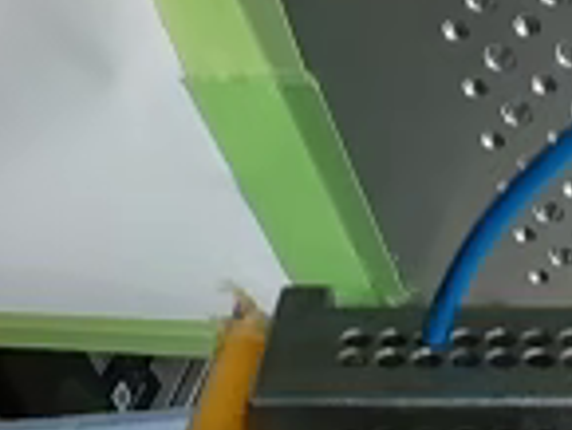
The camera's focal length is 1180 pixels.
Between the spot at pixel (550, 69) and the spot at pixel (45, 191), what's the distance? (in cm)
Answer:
20.6 centimetres
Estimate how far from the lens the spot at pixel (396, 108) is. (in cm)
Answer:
34.4 centimetres
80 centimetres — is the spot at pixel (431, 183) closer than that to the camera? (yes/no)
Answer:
yes
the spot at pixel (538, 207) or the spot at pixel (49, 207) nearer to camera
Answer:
the spot at pixel (538, 207)
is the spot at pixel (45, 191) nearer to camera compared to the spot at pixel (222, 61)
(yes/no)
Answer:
no
